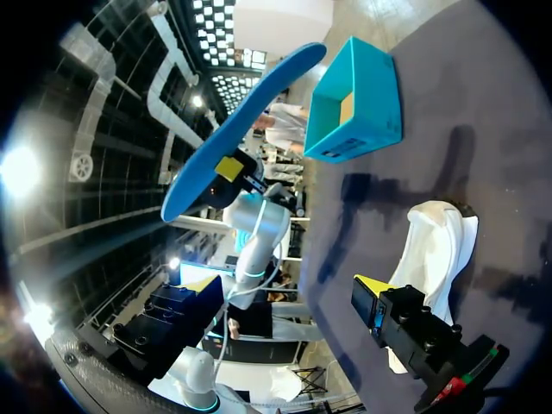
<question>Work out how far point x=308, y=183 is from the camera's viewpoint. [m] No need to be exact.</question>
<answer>~3.6 m.</answer>
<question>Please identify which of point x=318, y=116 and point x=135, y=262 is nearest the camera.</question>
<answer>Point x=318, y=116.</answer>
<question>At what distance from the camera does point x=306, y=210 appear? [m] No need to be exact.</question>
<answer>~3.6 m.</answer>
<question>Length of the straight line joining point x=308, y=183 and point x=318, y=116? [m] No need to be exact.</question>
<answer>~3.0 m.</answer>
